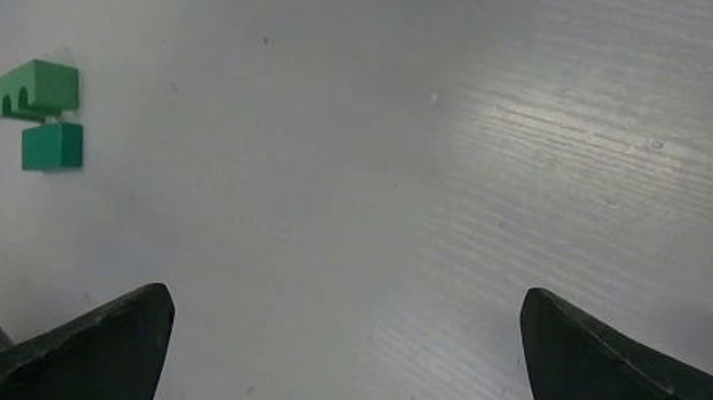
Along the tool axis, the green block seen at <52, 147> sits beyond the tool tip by 22.2 centimeters.
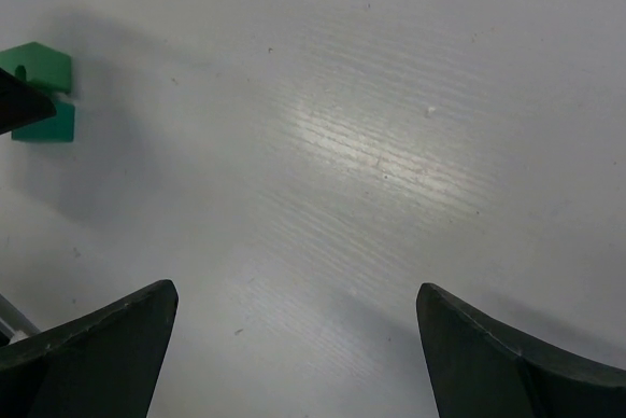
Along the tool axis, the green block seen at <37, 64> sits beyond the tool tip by 21.9 centimeters.
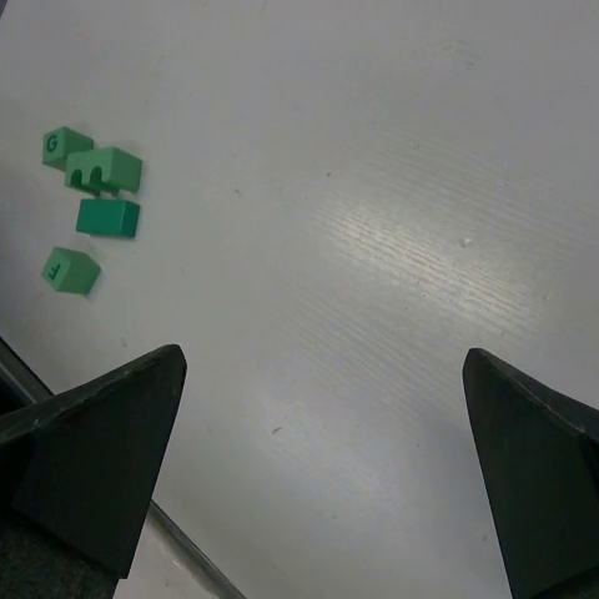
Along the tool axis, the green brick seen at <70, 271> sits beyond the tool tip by 19.7 centimeters.
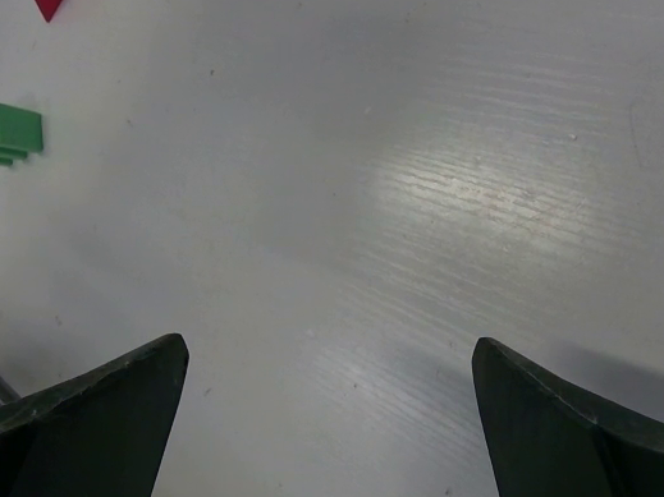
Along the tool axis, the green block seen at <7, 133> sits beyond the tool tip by 23.0 centimeters.
